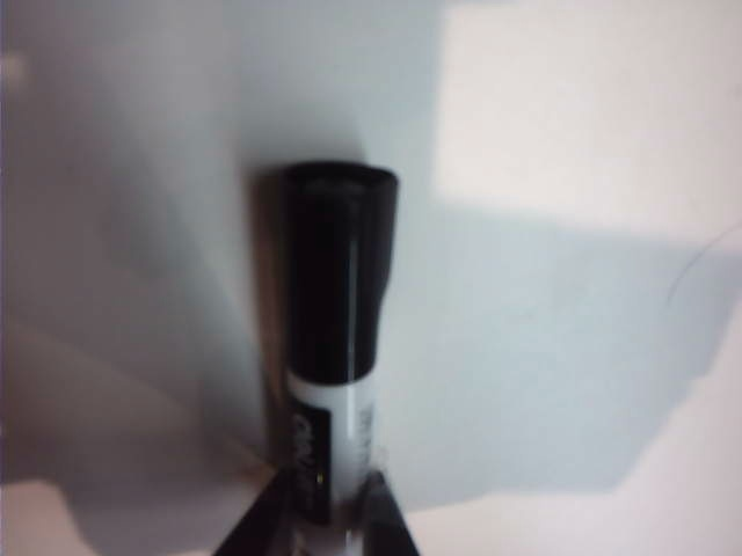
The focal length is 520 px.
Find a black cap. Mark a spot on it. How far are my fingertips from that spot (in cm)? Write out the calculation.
Where the fingertips would meet: pixel (329, 490), depth: about 9.5 cm
Black cap: pixel (341, 203), depth: about 6.8 cm
Forward = object depth - fingertip depth = 6.8 - 9.5 = -2.7 cm
Right of the fingertips: about 0.4 cm
Down from the fingertips: about -4.8 cm
Straight-line distance = sqrt(forward^2 + right^2 + down^2) = sqrt((-2.7)^2 + 0.4^2 + (-4.8)^2) = 5.5 cm
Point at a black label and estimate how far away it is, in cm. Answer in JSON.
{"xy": [310, 422], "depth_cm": 8.5}
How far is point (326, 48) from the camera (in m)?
0.071
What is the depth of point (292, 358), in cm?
8.1
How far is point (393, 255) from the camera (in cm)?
8.9
